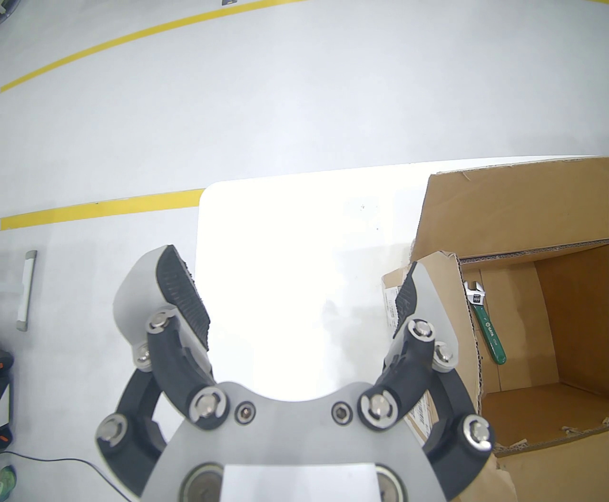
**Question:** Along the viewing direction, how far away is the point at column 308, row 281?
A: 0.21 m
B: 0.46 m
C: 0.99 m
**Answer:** B

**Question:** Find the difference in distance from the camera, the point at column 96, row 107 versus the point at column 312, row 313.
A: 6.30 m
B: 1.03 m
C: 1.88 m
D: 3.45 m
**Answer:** B

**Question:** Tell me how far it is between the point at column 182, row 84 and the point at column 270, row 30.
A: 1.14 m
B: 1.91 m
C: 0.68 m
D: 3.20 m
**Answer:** C

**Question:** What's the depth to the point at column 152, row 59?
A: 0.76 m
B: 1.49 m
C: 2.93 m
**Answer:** B

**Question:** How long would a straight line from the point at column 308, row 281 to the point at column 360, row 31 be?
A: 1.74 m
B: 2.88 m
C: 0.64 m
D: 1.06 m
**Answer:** A

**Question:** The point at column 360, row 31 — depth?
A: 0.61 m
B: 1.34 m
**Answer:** B

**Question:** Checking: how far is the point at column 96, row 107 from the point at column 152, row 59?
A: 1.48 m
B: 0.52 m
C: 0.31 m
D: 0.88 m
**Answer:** B

